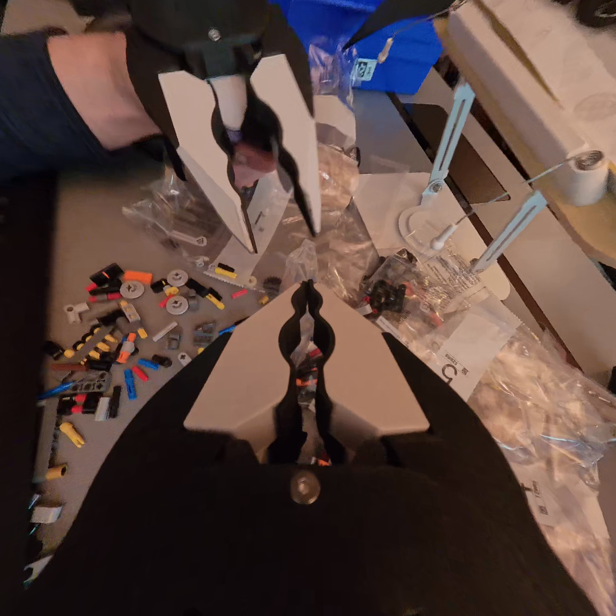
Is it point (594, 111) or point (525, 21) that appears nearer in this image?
point (594, 111)

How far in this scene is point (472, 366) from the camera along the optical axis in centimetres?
22.5

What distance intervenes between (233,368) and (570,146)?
0.217 meters

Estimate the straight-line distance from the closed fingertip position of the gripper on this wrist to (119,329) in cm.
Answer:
18.3

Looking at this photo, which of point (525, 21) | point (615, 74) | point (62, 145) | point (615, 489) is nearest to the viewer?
point (615, 74)

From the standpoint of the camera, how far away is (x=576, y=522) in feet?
0.649

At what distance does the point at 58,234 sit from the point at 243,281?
181 millimetres

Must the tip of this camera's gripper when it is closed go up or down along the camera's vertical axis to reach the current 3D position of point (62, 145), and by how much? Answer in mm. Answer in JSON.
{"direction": "up", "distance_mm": 125}

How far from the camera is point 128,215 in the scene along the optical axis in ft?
0.805

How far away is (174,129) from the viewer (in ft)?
0.441

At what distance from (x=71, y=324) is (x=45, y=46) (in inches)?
8.26

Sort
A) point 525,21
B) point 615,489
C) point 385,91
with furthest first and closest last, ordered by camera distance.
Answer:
point 385,91 → point 615,489 → point 525,21

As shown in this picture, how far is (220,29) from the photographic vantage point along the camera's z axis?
14.0 centimetres

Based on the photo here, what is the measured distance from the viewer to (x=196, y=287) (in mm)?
250

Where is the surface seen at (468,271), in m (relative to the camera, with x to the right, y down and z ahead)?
(0.181, -0.041, 0.292)

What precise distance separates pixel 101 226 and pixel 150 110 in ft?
0.600

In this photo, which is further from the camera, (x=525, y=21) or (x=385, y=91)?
(x=385, y=91)

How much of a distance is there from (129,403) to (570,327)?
498 millimetres

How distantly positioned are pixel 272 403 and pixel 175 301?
208 mm

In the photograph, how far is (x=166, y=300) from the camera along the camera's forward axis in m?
0.241

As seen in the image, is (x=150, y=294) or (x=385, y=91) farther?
(x=385, y=91)

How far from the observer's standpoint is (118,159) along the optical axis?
0.300 metres

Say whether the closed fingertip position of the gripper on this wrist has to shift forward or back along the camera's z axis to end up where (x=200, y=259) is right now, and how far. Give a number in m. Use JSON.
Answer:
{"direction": "forward", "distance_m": 0.109}

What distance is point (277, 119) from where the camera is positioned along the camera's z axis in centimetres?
14.6

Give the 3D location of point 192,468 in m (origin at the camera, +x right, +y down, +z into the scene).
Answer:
(-0.025, 0.034, 0.056)

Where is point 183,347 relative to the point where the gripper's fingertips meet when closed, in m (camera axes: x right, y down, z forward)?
(-0.112, 0.050, 0.078)

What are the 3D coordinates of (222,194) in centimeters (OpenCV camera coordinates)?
(-4.5, -6.0, 13.6)
